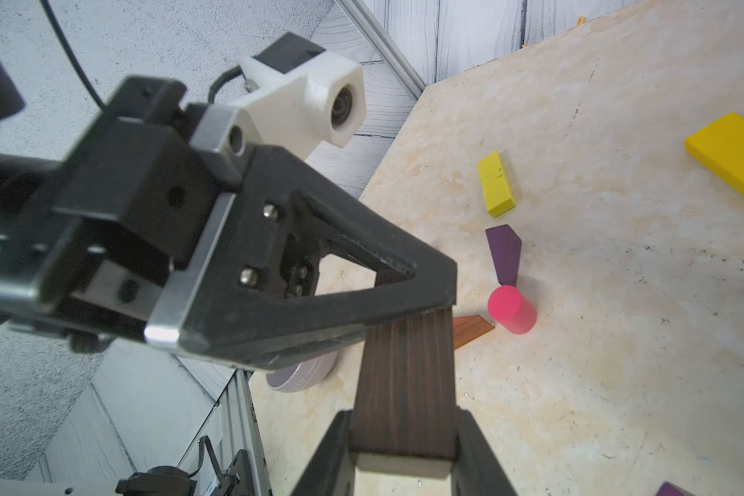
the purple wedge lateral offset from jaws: Right: 8.7 centimetres
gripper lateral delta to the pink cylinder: Right: 8.3 centimetres
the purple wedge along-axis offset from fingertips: 17.8 centimetres
